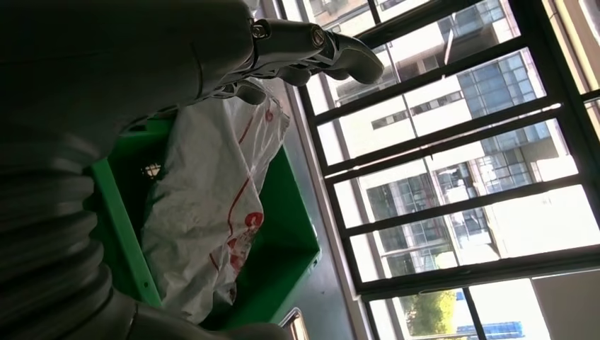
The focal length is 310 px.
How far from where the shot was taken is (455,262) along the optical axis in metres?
2.563

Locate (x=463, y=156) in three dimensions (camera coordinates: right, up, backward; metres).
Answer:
(1.371, 0.135, -2.552)

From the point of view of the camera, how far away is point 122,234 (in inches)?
9.62

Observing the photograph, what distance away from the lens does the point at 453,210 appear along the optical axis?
2570 millimetres

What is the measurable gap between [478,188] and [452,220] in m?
0.340

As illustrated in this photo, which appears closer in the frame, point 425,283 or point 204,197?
point 204,197

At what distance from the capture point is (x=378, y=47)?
285.0 cm

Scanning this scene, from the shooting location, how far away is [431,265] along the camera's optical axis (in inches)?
103.89

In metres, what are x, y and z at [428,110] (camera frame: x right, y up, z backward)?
(1.124, 0.537, -2.673)

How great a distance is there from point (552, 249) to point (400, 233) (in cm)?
109.9

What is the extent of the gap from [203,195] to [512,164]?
8.933ft

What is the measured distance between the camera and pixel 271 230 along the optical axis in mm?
605

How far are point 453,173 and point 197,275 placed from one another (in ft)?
8.648

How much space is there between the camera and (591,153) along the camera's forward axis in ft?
7.179

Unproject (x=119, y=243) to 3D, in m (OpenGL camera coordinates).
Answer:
(-0.143, -0.056, -0.242)

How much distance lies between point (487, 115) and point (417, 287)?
156.4cm

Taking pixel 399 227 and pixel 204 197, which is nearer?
pixel 204 197

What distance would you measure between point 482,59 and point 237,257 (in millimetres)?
2799

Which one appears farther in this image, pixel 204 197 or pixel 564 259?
pixel 564 259

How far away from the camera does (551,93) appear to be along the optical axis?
90.14 inches

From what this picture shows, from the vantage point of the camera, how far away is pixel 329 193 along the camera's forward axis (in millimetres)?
3009
